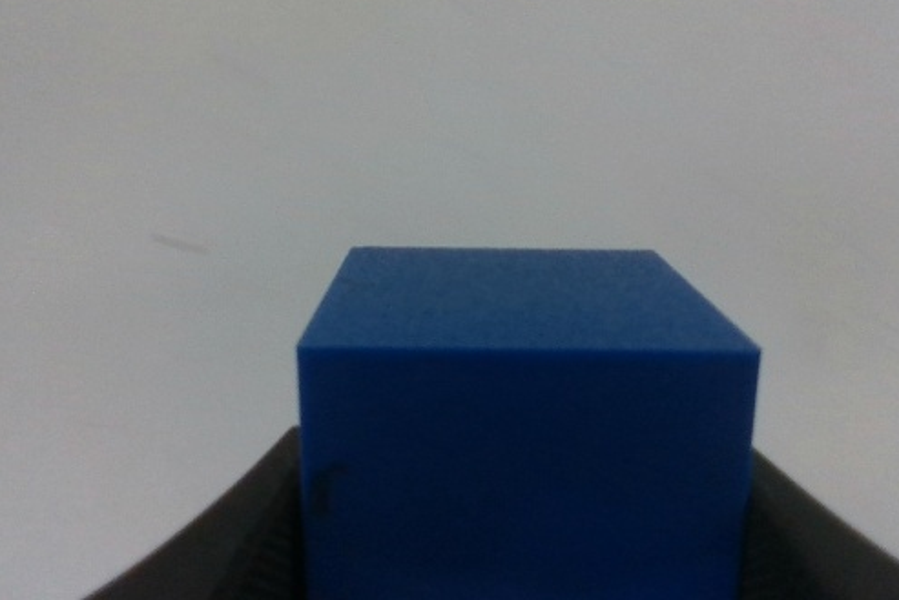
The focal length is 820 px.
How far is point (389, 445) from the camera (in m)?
0.091
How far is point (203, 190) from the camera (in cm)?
26.7
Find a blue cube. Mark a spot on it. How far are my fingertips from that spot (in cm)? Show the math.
Where the fingertips would meet: at (503, 498), depth ≈ 11.9 cm
Blue cube: at (527, 380), depth ≈ 9.0 cm
Forward = object depth - fingertip depth = 9.0 - 11.9 = -2.9 cm
Right of the fingertips ≈ 0.1 cm
Down from the fingertips ≈ -2.1 cm
Distance = √(forward² + right² + down²) = √((-2.9)² + 0.1² + (-2.1)²) = 3.6 cm
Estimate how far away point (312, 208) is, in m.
0.269
